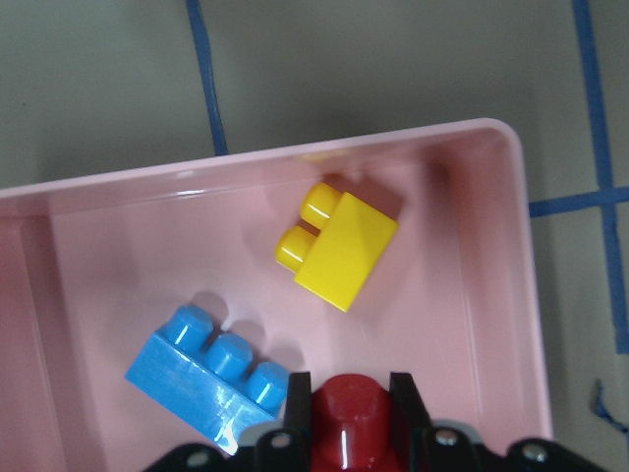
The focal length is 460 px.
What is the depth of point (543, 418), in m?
0.205
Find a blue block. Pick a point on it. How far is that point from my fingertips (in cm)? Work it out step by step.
Where the fingertips would meet: at (350, 400), depth ≈ 16.0 cm
Blue block: at (198, 378), depth ≈ 28.7 cm
Ahead = object depth - fingertip depth = 28.7 - 16.0 = 12.7 cm
Right of the fingertips ≈ -8.6 cm
Down from the fingertips ≈ 3.1 cm
Straight-line distance = √(ahead² + right² + down²) = √(12.7² + (-8.6)² + 3.1²) = 15.6 cm
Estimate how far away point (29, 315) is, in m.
0.325
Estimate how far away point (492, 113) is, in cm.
29.2
